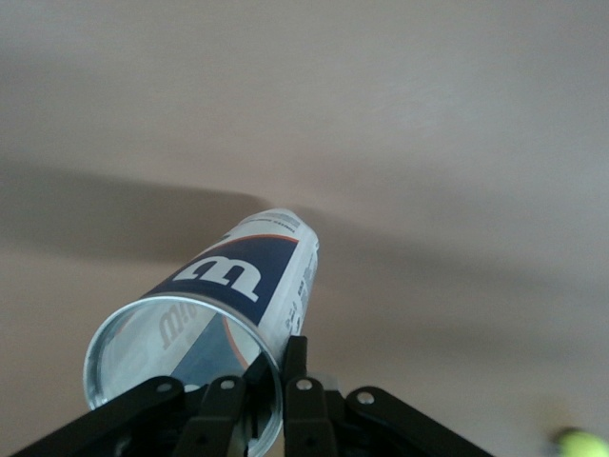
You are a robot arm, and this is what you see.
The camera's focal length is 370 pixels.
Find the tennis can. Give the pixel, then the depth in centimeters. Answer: (238, 286), 15.5 centimeters
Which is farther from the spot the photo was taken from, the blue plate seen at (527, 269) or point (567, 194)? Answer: No blue plate in this image
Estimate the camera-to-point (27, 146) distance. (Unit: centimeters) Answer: 29.4 centimeters
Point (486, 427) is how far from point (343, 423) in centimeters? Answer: 57.2 centimeters
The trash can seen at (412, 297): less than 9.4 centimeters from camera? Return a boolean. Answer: Not in the image
